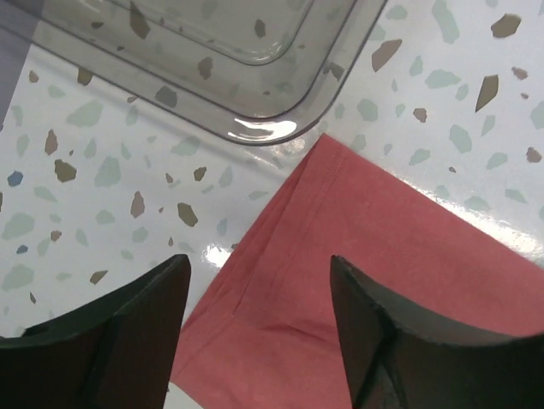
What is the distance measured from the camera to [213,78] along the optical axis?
0.256 metres

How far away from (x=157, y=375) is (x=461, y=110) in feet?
0.783

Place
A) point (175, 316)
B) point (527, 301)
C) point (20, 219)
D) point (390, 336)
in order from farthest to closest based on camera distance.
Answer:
point (20, 219), point (527, 301), point (175, 316), point (390, 336)

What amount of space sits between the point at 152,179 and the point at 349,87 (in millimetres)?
166

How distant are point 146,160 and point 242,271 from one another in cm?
11.6

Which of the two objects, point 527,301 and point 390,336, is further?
point 527,301

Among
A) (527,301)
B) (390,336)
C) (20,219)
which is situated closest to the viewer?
(390,336)

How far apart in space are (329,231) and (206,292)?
0.106 m

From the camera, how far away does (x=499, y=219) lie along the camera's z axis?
0.223 meters

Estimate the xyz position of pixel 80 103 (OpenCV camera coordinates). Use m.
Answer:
(-0.158, -0.083, 0.276)

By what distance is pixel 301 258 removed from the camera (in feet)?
0.795

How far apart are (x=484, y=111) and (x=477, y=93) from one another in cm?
1.3

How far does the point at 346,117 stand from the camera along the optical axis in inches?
9.45

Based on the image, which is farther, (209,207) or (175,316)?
(209,207)

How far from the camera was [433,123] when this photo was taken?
9.05 inches

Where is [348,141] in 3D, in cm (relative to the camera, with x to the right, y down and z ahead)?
(5.5, -4.6, 24.0)

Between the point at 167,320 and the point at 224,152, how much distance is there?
0.158m

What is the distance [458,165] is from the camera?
0.746 feet

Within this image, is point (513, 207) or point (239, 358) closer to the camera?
point (513, 207)

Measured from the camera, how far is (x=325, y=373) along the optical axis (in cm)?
24.0

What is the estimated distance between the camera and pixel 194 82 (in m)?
0.259

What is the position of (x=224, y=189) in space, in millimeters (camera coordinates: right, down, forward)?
(-36, -11, 256)

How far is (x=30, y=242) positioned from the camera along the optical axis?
0.284 m
